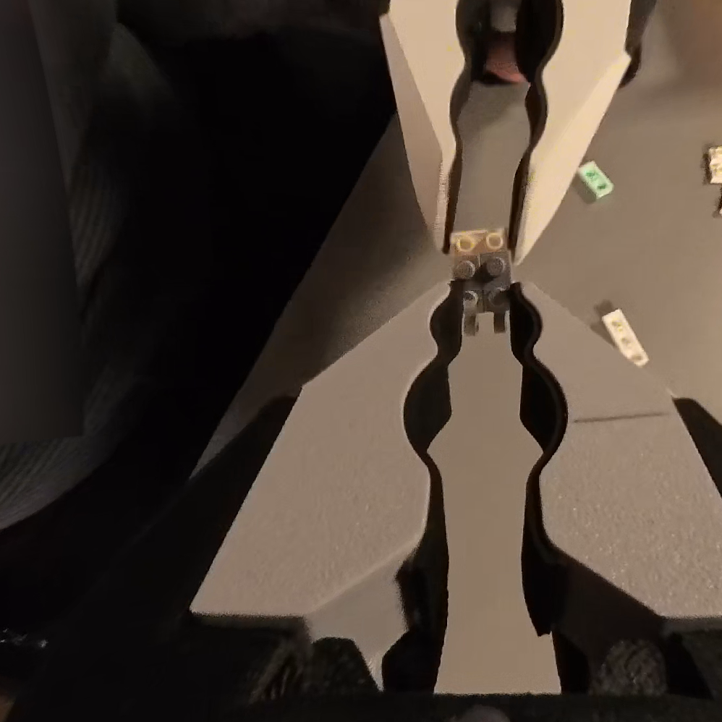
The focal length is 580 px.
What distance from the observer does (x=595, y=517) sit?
0.071 meters

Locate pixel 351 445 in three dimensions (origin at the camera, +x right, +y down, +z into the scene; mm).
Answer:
(-1, 12, 90)

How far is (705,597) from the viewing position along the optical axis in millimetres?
60

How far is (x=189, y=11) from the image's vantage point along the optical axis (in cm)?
32.7

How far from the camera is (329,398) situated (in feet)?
0.327

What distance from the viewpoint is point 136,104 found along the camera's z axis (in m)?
0.305

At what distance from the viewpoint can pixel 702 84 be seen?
244mm

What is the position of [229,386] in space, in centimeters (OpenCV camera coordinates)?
(-7.0, 1.4, 35.7)

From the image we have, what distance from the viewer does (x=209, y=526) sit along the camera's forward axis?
0.081 metres

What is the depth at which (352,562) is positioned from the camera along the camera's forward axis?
0.239 feet

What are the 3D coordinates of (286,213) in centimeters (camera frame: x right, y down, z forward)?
(-4.0, -8.8, 36.0)

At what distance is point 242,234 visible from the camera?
1.183 ft
